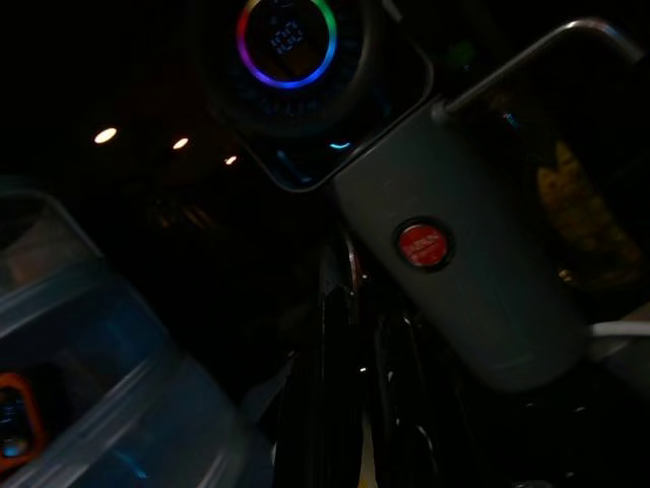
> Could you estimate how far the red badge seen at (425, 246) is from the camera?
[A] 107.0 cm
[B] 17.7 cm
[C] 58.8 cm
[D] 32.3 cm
D
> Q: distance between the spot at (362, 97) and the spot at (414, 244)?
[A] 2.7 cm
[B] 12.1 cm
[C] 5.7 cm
B
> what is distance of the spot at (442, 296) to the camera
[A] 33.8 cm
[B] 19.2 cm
A
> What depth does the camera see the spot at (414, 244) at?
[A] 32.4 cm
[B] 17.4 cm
A
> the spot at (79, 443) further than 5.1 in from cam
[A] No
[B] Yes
B
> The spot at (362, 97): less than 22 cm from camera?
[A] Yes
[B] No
B
